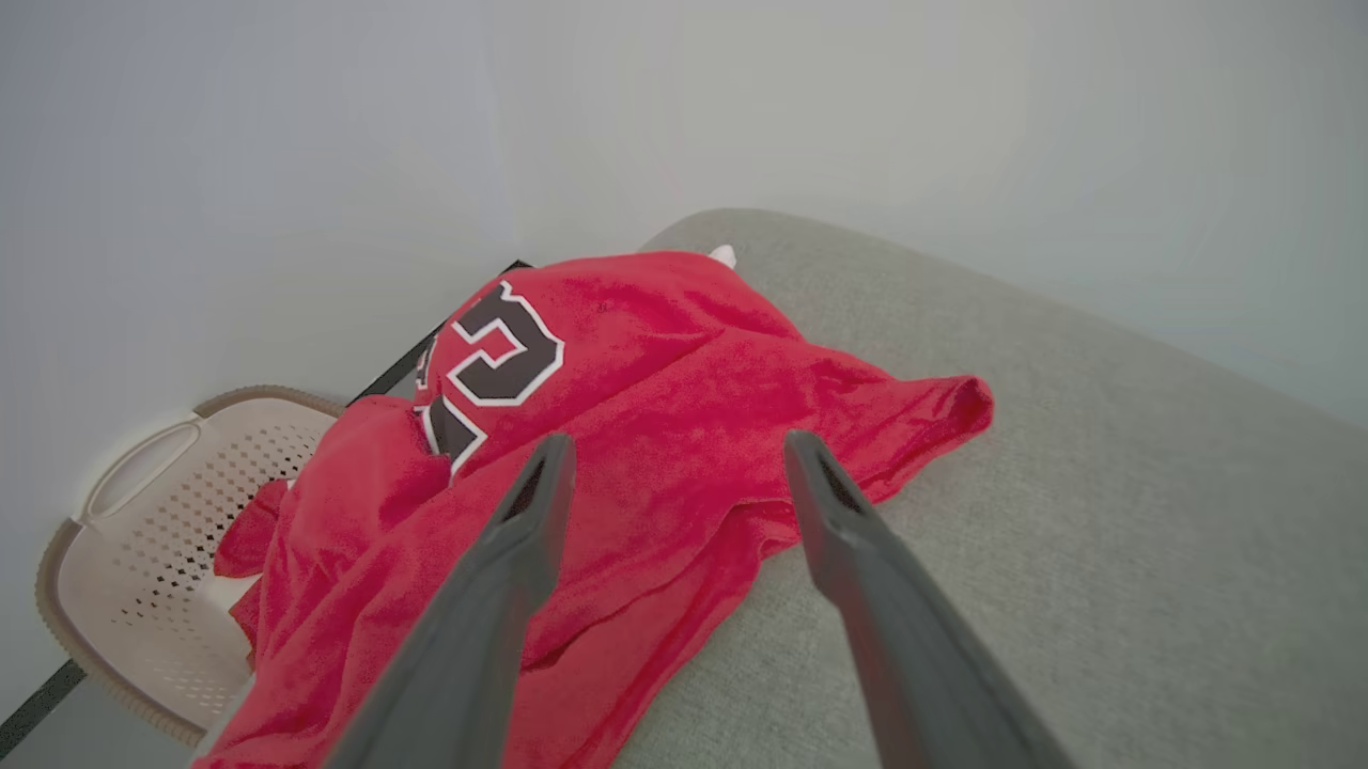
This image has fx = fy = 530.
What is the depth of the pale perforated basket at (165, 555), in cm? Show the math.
Physical size ~ 25.0 cm
Endpoints: (116, 695), (222, 395)
Size in the image = sqrt((222 - 116)**2 + (695 - 395)**2) = 318 px
Distance = focal length * physical size / size in the image = 530 * 25.0 / 318 = 41.7 cm
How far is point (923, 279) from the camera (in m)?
0.340
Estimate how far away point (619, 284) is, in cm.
23.9
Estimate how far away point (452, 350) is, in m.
0.217
